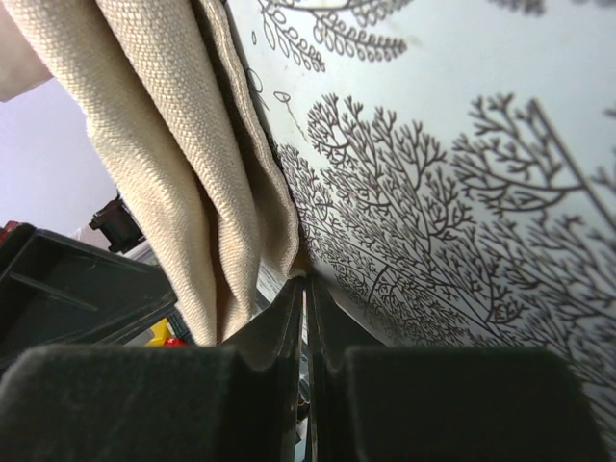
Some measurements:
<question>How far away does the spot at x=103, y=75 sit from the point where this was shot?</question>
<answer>81 mm</answer>
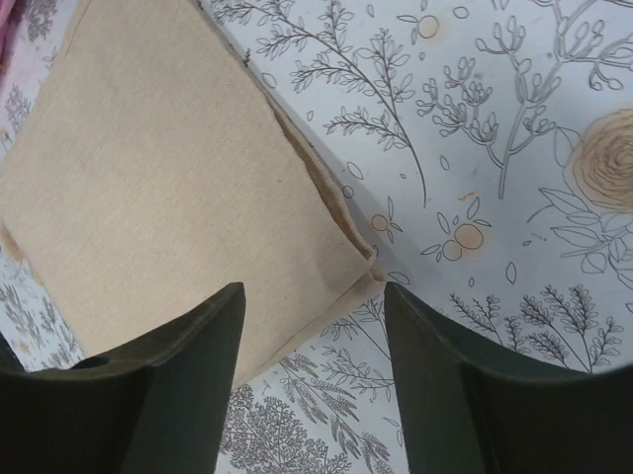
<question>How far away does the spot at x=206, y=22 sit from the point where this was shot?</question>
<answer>212 mm</answer>
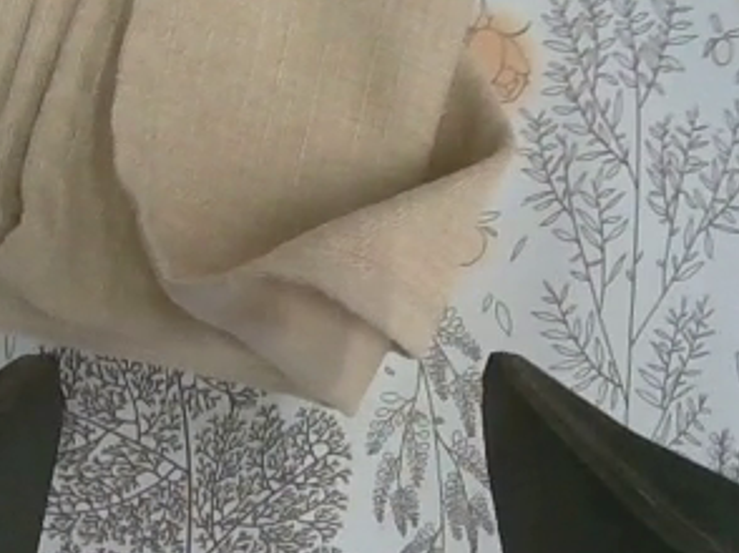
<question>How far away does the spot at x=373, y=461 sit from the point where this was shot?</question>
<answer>250 mm</answer>
